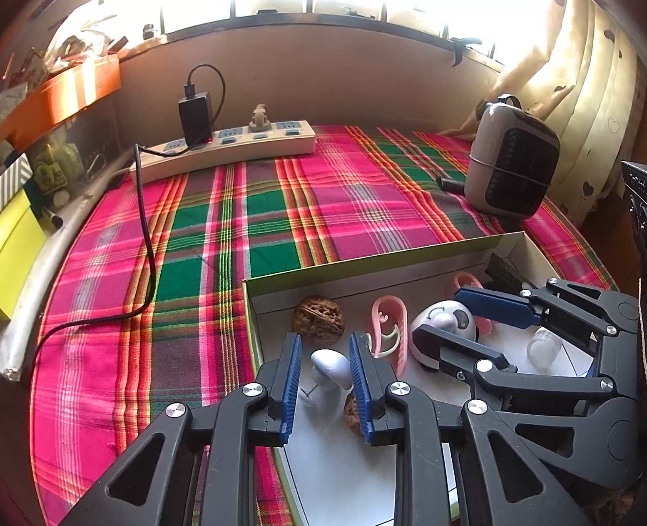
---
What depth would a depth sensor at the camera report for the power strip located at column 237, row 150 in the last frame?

28.5 cm.

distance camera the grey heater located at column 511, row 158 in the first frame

19.7 cm.

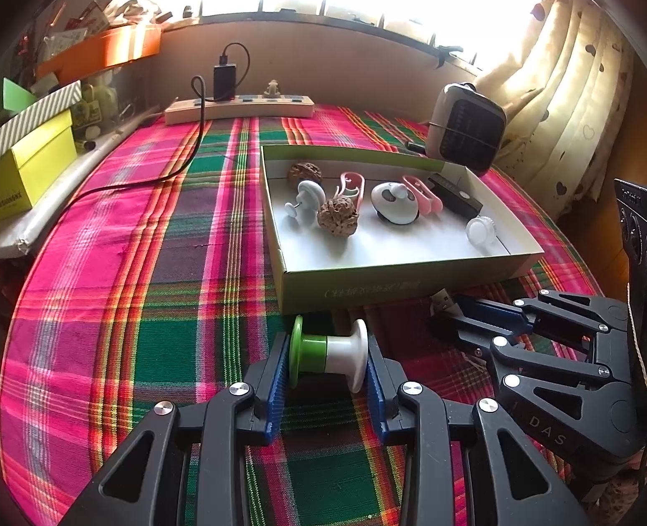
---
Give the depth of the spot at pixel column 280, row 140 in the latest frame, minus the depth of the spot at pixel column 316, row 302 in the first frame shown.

15.8 cm.

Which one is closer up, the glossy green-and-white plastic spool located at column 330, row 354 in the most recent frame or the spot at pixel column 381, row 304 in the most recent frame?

The glossy green-and-white plastic spool located at column 330, row 354 in the most recent frame.

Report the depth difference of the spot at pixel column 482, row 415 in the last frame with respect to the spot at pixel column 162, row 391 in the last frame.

-3.9 cm.

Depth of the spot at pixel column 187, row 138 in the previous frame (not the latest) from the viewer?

27.0 cm.

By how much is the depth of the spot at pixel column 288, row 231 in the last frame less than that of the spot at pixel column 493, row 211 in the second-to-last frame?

6.7 cm.

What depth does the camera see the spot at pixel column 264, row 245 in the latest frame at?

17.0 cm.

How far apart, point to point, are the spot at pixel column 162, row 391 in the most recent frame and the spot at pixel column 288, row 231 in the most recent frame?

13.0 cm.

